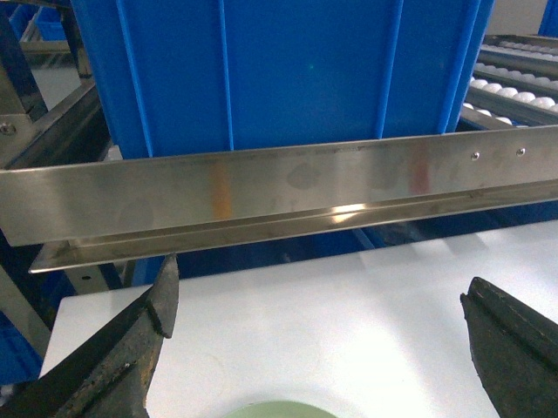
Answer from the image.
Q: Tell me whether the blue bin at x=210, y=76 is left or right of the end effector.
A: left
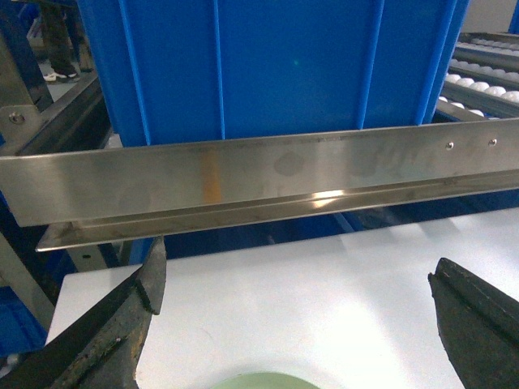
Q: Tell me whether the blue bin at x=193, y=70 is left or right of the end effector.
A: left
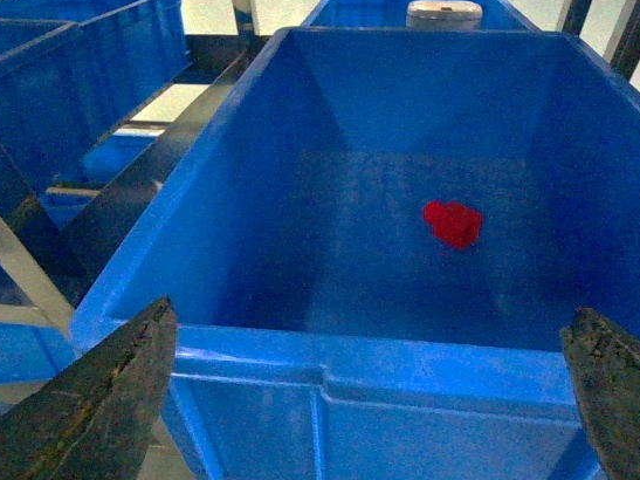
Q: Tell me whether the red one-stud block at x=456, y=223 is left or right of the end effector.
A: right
